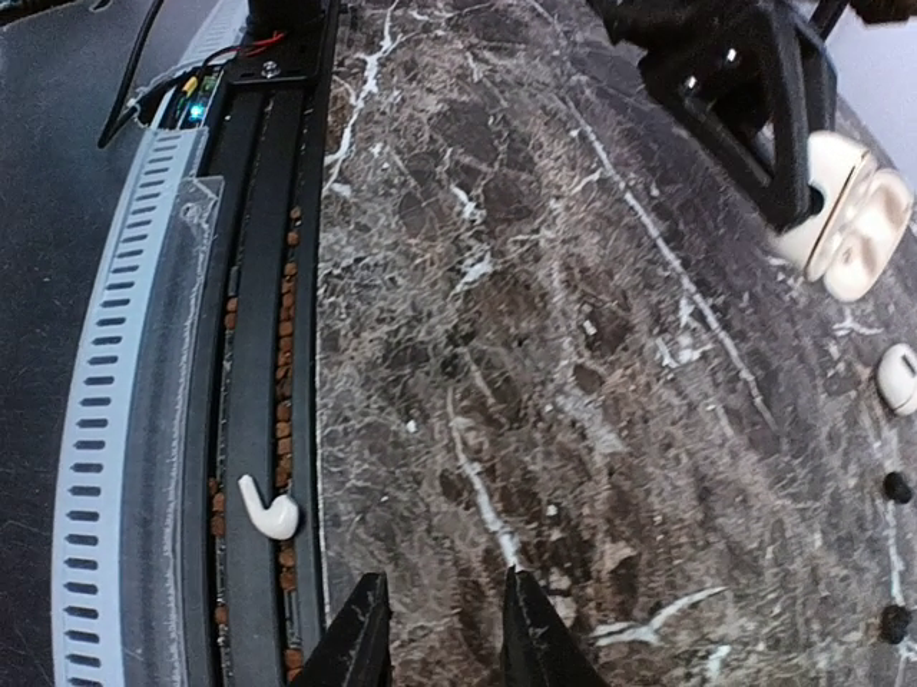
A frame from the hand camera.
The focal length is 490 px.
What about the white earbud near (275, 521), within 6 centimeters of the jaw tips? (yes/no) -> no
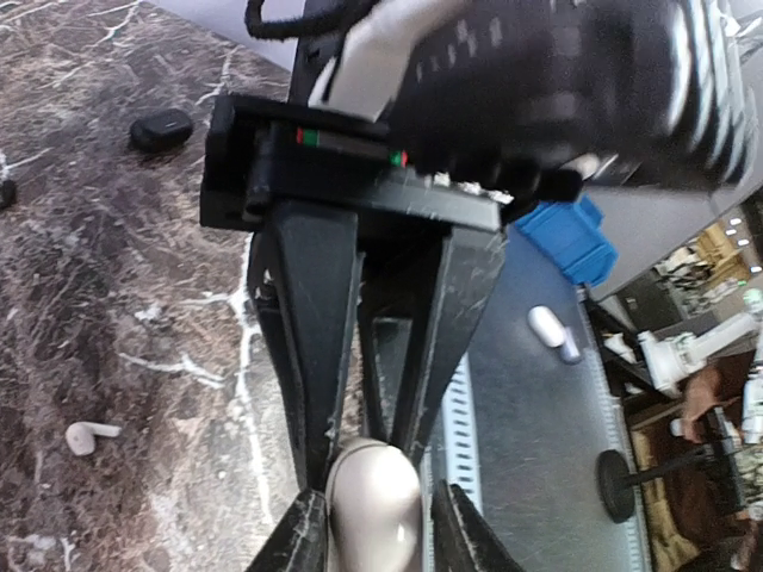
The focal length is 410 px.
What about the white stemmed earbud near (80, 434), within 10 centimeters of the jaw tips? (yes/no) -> no
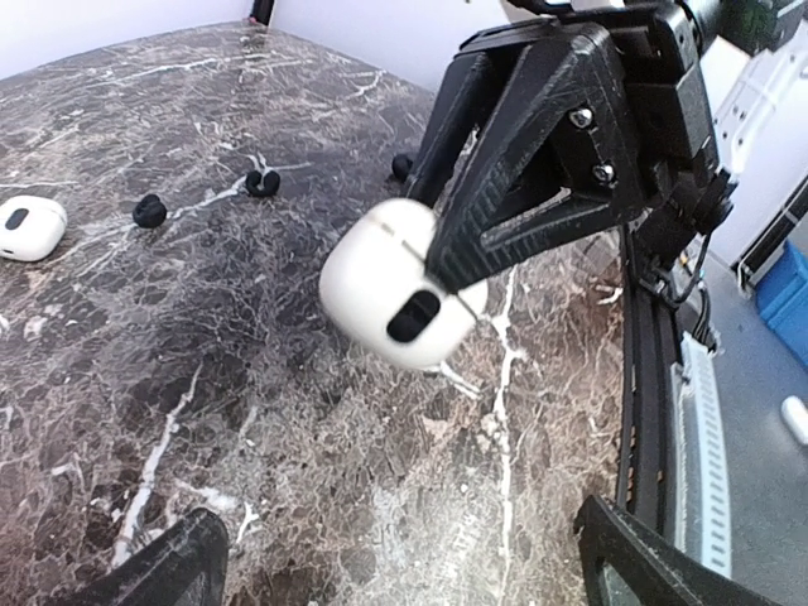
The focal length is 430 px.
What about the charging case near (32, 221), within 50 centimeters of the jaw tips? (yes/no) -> yes
